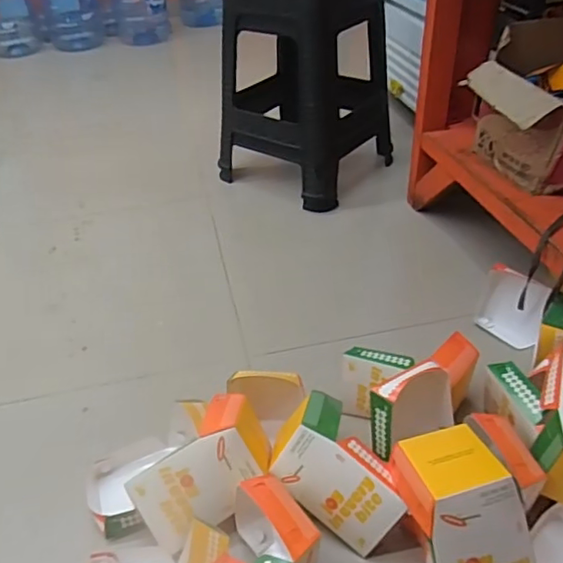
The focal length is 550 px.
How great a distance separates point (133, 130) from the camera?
70.45 inches

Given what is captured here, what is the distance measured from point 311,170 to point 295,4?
36.4 centimetres

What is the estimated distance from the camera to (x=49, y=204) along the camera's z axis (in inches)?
56.91

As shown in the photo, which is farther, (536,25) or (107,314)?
(536,25)

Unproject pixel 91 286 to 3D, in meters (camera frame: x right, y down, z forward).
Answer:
(-0.396, 0.010, 1.139)

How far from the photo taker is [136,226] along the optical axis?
1.325m

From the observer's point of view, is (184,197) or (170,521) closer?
(170,521)

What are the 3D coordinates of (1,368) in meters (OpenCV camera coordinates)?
(-0.510, 0.159, 0.989)

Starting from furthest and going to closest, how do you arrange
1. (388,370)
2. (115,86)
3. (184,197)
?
1. (115,86)
2. (184,197)
3. (388,370)

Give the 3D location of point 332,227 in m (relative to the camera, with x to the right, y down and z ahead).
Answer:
(0.139, -0.150, 1.532)

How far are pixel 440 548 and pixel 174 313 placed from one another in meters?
0.637

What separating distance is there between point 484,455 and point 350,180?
110.7cm

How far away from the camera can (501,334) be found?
100.7 cm

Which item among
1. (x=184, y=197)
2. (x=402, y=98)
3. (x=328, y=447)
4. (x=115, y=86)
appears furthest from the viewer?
(x=115, y=86)

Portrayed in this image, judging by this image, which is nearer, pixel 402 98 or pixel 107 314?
pixel 107 314

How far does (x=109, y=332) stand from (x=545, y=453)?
0.747 meters

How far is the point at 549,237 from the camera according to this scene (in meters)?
0.896

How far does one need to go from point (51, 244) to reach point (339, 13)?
0.853 metres

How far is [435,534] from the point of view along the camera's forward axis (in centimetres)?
59.7

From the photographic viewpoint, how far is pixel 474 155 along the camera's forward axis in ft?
3.725

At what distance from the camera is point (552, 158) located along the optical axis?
977mm

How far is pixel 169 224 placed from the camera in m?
1.321

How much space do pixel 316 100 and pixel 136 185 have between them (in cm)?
56.7
